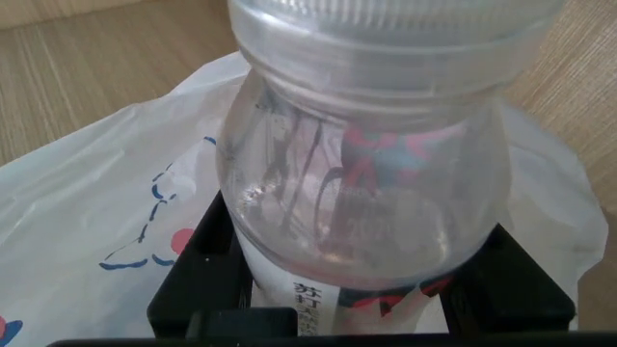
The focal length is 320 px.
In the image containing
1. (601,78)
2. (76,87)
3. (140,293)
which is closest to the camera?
(140,293)

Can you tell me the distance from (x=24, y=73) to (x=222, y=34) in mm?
208

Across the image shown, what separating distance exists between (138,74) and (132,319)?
0.909 feet

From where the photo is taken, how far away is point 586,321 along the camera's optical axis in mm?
216

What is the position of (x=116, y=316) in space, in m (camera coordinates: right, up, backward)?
(-0.080, -0.061, -0.130)

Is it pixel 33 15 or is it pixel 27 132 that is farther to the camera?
pixel 33 15

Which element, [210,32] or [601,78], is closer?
[601,78]

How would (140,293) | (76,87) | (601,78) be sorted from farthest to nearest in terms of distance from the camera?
(76,87) → (601,78) → (140,293)

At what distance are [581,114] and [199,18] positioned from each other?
42.6 centimetres

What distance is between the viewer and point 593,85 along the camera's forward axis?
248 mm

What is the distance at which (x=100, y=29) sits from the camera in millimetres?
372

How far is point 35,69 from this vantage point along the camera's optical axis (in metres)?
0.32

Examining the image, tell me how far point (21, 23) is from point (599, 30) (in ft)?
1.85

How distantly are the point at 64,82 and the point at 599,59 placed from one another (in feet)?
1.56

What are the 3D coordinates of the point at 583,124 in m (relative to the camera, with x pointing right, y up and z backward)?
(0.238, 0.041, -0.265)

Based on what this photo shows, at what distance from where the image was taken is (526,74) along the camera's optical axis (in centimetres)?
27.7

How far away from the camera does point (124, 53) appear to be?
1.145 ft

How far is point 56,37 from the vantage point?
35.6 centimetres

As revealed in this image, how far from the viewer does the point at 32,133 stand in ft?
0.89

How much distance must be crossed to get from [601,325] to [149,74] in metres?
0.44

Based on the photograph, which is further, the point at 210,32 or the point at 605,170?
the point at 210,32

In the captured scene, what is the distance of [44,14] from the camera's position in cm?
36.5

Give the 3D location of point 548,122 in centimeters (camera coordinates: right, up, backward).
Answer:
(22.3, 4.6, -28.5)
